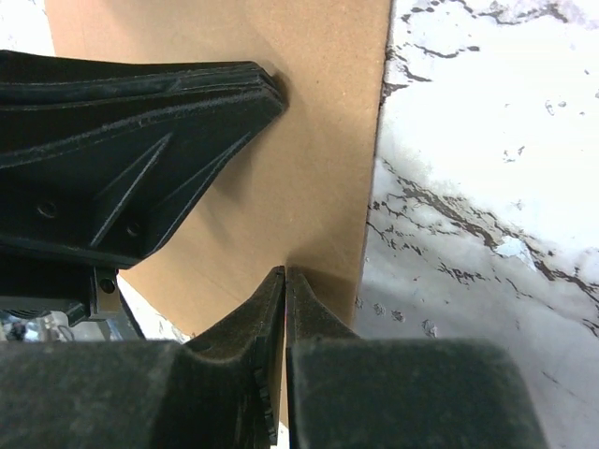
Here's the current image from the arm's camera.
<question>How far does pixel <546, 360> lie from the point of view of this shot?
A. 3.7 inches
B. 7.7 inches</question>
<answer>A</answer>
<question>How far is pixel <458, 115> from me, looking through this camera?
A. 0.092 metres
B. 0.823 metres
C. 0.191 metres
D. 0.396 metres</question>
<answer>A</answer>
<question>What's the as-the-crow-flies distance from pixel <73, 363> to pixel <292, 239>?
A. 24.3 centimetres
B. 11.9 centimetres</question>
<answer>B</answer>
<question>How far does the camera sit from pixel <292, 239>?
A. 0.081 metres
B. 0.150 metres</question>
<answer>B</answer>
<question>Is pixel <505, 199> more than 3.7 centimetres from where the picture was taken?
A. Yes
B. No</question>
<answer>A</answer>
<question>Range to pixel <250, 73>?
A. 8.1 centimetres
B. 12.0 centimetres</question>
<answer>B</answer>
